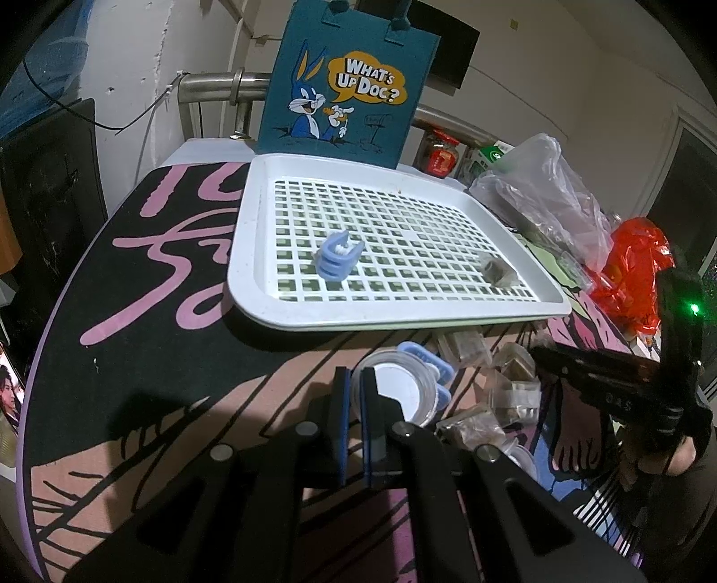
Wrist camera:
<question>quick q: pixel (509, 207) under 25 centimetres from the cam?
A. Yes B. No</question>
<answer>B</answer>
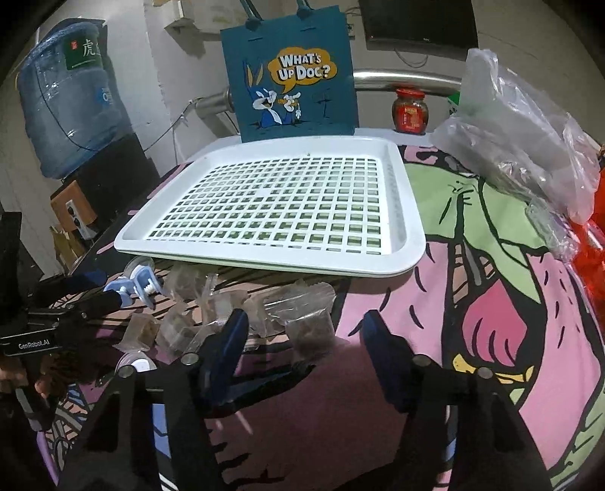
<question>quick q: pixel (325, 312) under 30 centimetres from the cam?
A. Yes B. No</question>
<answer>A</answer>
